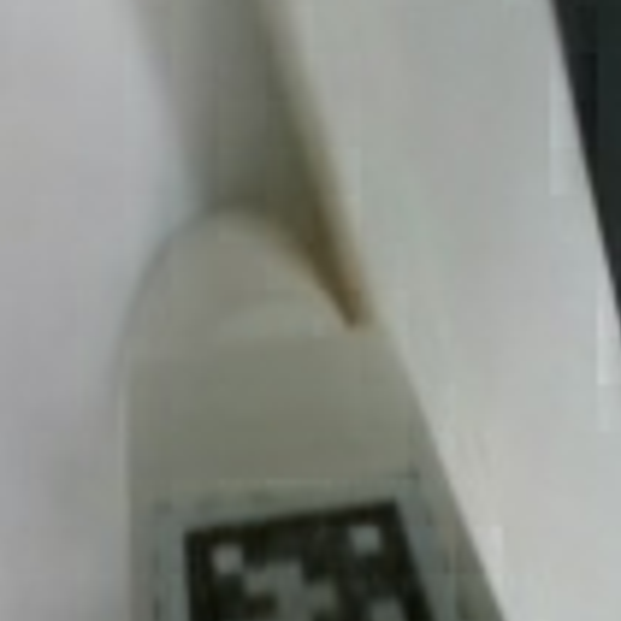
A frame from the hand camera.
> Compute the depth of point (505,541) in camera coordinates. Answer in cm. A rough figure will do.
12 cm.
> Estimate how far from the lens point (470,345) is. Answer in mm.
116 mm.
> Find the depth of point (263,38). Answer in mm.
128 mm.
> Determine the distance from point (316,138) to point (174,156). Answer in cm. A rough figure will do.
2 cm.
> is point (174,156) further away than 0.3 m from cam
No.
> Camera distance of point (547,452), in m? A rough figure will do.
0.12 m.
